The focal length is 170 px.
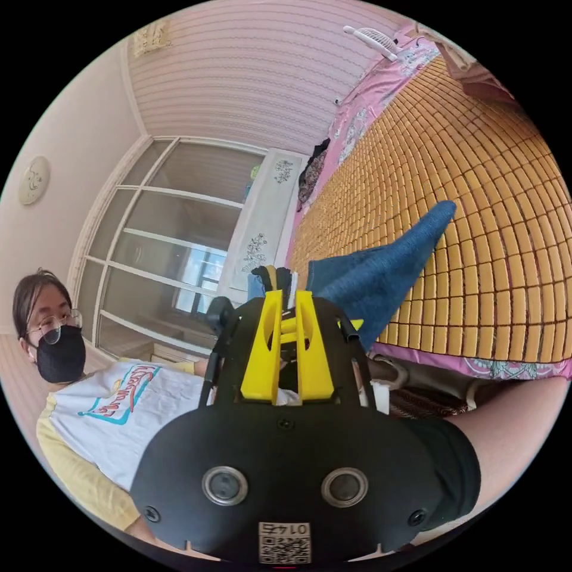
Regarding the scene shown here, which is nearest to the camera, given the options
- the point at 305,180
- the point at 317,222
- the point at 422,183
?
the point at 422,183

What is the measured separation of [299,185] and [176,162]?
5.446 ft

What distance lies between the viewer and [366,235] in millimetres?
413

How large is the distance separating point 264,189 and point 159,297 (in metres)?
1.55

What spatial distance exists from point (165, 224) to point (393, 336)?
6.903 ft

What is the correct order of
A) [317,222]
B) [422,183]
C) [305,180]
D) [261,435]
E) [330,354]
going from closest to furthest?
[261,435] < [330,354] < [422,183] < [317,222] < [305,180]

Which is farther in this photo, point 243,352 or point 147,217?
point 147,217

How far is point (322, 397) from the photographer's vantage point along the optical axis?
0.06 m

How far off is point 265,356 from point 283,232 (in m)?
1.57

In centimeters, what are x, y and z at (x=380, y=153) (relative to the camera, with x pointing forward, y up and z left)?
(37.5, 44.1, -29.5)

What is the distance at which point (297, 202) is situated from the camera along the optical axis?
1535 millimetres

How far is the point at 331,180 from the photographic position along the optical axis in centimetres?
78.8

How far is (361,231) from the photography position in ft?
1.45

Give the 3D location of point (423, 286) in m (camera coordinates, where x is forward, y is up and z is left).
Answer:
(0.218, 0.009, -0.220)

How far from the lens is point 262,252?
1484 millimetres

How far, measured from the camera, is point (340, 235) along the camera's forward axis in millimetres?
570

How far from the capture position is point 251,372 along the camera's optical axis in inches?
2.56

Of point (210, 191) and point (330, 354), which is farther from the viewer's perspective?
point (210, 191)

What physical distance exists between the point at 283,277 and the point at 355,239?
524 mm

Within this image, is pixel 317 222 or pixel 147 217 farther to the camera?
pixel 147 217

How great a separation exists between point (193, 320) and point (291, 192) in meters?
1.63

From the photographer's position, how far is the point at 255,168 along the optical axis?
166.4cm

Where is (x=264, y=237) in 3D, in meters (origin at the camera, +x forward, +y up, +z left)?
(1.499, 0.505, 0.218)
